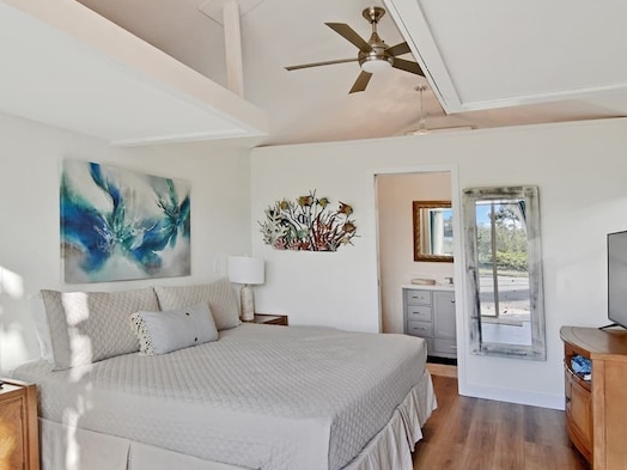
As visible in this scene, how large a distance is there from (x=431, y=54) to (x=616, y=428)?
221 cm

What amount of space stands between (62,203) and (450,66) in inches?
98.8

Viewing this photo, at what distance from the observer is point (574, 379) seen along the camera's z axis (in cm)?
288

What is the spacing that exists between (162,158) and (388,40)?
2.05 metres

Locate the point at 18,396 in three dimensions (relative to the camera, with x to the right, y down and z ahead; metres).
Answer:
(-1.47, 0.80, 2.28)

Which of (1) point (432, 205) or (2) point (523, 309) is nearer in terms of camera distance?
(2) point (523, 309)

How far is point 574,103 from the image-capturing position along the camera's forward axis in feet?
12.1

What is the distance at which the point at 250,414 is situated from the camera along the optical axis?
6.37 feet

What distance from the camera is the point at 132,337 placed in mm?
2978

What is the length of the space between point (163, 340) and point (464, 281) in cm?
263

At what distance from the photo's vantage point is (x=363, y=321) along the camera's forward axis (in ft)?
15.0

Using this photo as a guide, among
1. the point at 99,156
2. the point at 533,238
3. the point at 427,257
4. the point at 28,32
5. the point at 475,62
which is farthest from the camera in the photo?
the point at 427,257

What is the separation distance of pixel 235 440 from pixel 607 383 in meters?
2.02

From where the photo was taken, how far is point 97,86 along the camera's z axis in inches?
87.1

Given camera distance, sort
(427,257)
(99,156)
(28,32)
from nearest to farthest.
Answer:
(28,32) < (99,156) < (427,257)

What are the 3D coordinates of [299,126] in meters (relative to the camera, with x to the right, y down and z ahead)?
(-0.14, -1.09, 4.60)

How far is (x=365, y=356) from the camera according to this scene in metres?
2.76

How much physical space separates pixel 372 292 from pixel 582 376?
207 centimetres

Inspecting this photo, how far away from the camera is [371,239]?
453cm

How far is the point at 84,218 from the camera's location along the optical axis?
3151 mm

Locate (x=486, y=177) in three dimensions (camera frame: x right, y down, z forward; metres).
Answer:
(1.55, -0.51, 4.10)

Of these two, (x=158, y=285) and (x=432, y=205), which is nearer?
(x=158, y=285)

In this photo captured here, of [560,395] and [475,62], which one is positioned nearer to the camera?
[475,62]
